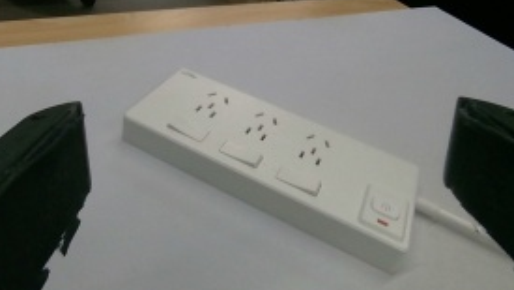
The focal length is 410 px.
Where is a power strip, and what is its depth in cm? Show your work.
Pixel: (271, 165)
Edge pixels: (150, 93), (412, 225)
Size in the image = √((412 - 150)² + (225 - 93)²) = 293 px
Real size ≈ 21.2 cm
Distance from the camera = focal length × real size / size in the image = 410 × 21.2 / 293 = 29.7 cm
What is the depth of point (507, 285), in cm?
26.3
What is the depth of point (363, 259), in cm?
26.0
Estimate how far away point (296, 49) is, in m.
0.48
